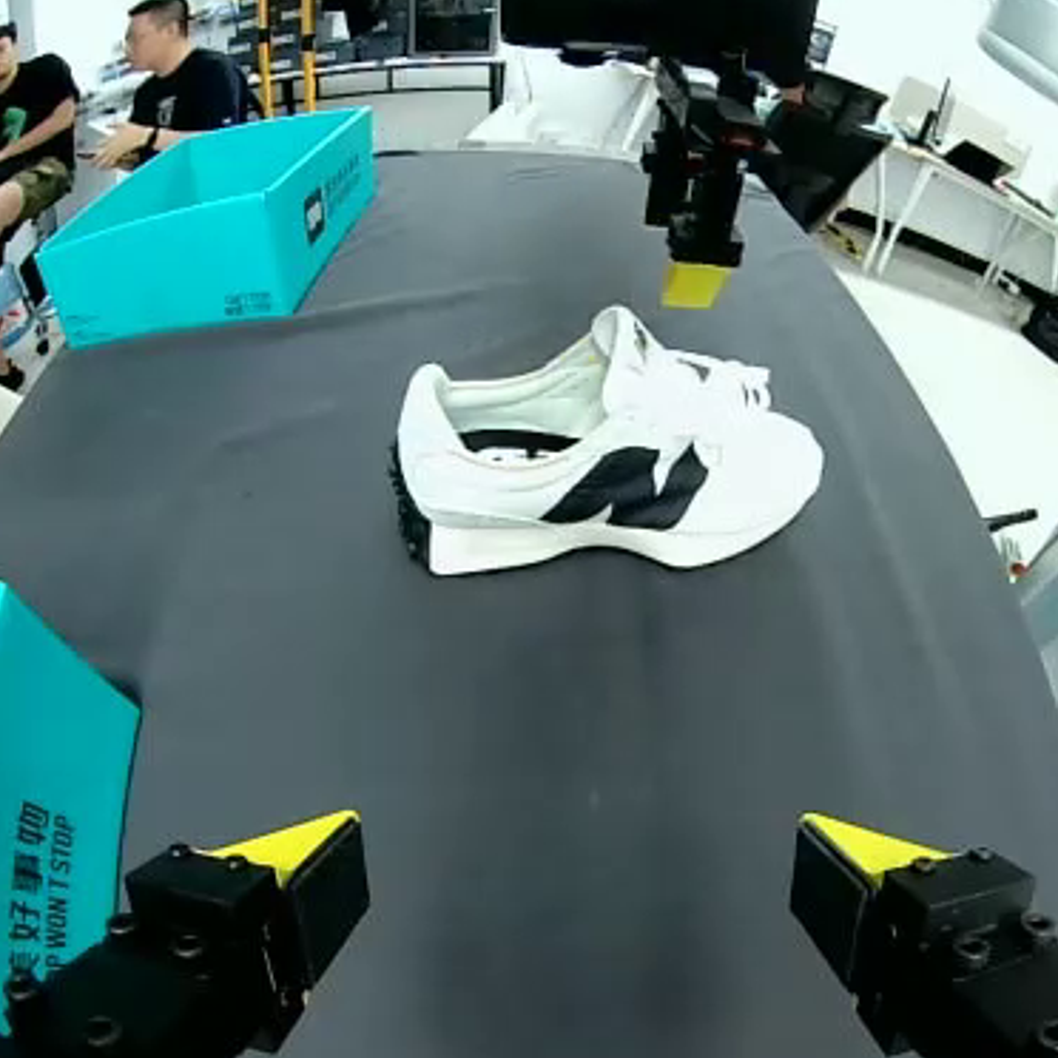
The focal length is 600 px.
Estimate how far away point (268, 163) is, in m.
0.603
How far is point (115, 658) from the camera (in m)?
0.297
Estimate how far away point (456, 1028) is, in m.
0.231
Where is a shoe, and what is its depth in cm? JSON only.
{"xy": [604, 450], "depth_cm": 31.7}
